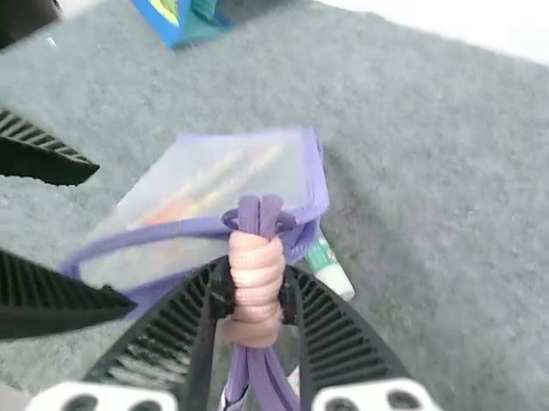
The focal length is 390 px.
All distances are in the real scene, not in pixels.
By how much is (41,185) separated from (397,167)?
1.071 ft

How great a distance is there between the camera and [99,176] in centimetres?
36.2

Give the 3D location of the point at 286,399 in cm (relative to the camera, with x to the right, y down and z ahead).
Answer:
(0.1, 6.1, 12.2)

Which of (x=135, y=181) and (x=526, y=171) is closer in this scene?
(x=526, y=171)

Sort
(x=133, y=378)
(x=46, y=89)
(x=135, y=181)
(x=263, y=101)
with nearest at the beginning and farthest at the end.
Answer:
(x=133, y=378), (x=135, y=181), (x=263, y=101), (x=46, y=89)

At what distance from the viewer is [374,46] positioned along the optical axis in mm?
444

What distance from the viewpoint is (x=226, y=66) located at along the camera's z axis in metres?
0.451

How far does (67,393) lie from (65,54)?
550 mm

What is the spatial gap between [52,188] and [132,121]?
4.07 inches

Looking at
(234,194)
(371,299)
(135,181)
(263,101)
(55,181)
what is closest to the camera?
(55,181)

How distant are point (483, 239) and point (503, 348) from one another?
7.9cm

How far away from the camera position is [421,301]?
0.260 m

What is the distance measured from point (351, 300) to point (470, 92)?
0.253 meters

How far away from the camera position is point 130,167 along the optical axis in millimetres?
366

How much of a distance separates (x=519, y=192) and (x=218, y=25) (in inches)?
15.46

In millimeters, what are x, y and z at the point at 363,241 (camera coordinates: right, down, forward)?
(60, 27, 293)

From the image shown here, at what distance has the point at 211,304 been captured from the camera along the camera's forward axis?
0.350 feet

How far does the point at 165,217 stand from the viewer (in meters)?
0.315

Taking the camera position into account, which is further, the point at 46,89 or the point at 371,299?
the point at 46,89

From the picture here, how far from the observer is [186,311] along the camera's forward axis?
0.099 m

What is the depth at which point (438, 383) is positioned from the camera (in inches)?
9.04

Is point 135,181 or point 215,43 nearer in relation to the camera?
point 135,181

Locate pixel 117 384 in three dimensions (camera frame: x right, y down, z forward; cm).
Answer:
(-3.2, 3.5, 7.6)
